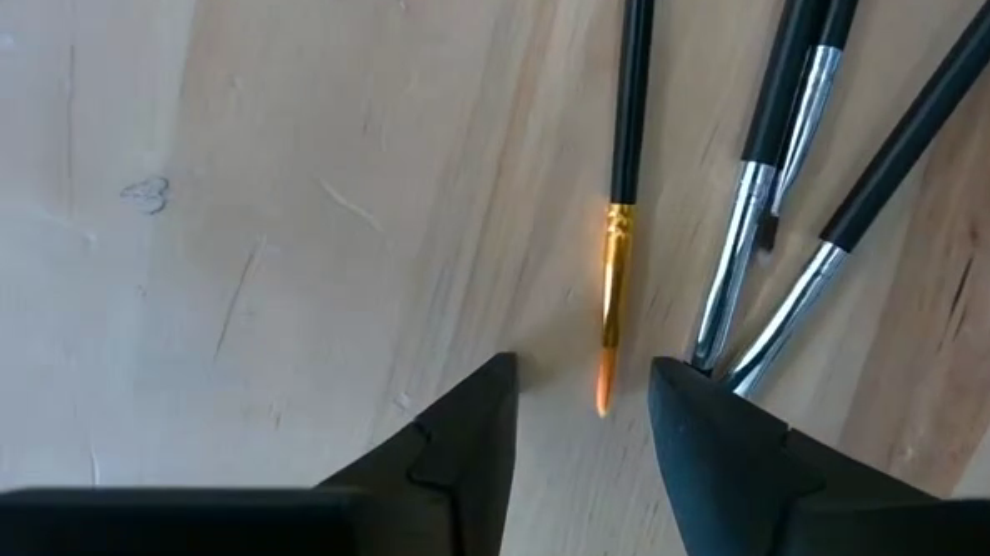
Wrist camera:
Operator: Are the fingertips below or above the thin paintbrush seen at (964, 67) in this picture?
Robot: below
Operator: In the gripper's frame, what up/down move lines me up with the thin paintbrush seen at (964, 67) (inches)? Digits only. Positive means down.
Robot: -2.4
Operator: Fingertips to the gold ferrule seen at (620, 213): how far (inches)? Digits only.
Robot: 1.4
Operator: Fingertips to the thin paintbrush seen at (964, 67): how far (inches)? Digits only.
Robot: 3.5
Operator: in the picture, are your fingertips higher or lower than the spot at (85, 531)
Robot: higher
